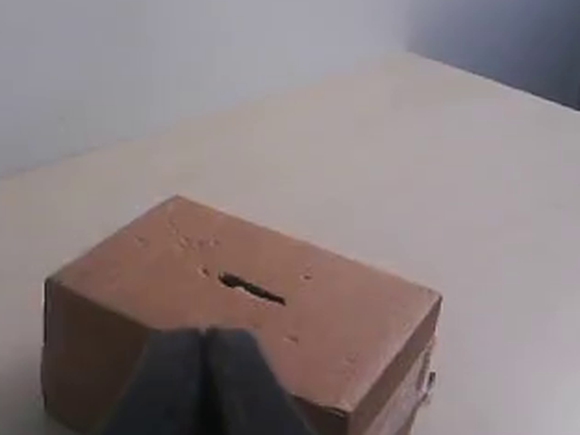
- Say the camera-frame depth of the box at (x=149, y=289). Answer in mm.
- The z-distance from the camera to the box at (x=149, y=289) is 521 millimetres.
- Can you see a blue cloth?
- no
